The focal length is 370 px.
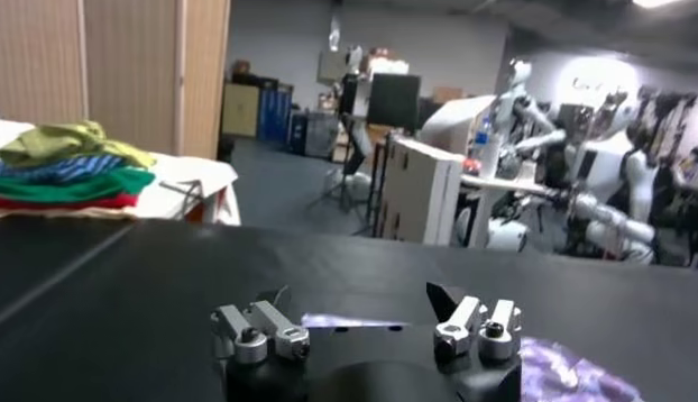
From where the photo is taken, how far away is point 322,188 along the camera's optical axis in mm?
4473

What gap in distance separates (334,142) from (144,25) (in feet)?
13.95

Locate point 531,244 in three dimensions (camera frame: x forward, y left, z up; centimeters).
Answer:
(337.1, -167.1, -39.5)

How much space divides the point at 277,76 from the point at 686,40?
6.91 meters

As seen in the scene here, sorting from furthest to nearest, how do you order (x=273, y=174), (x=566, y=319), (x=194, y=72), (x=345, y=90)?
(x=273, y=174), (x=345, y=90), (x=194, y=72), (x=566, y=319)

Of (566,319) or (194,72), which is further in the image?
(194,72)

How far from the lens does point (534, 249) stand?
3.21 m

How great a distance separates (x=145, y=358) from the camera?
337 millimetres

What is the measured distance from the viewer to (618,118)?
71.92 inches

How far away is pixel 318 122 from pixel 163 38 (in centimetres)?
452.2

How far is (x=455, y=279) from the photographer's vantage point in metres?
0.59

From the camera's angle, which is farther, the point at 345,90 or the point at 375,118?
the point at 345,90

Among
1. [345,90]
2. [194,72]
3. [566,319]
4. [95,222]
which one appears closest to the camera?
[566,319]

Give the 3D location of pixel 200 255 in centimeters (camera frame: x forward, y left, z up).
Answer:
(55.0, 22.4, -8.2)

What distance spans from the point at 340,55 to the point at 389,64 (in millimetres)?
1009

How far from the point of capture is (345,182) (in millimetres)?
3717

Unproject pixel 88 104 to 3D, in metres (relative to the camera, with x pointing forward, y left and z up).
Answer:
(1.998, 1.433, 0.526)

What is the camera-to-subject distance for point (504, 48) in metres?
6.68

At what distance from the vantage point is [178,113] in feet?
6.61

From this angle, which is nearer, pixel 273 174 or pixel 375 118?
pixel 375 118

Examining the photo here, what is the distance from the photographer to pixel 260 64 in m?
7.49

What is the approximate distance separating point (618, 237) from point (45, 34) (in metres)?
3.08

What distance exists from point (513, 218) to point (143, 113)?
7.421 feet
